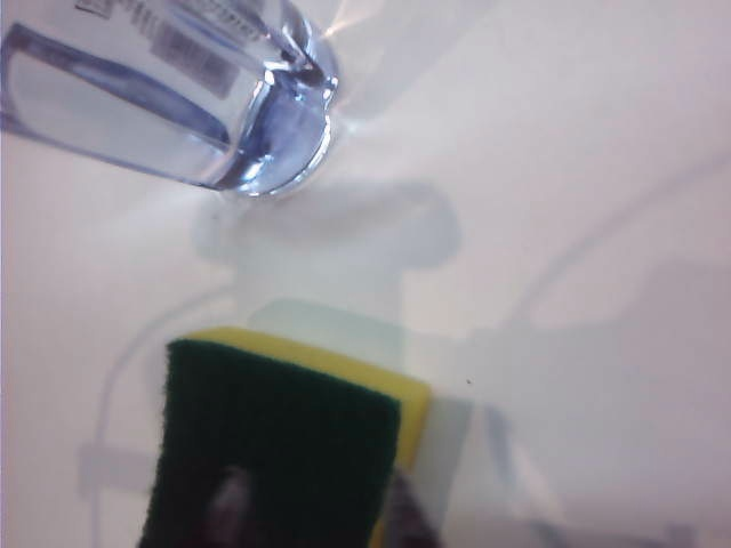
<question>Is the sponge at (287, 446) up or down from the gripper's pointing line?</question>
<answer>down</answer>
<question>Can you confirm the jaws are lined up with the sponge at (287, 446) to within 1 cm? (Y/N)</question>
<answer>N</answer>
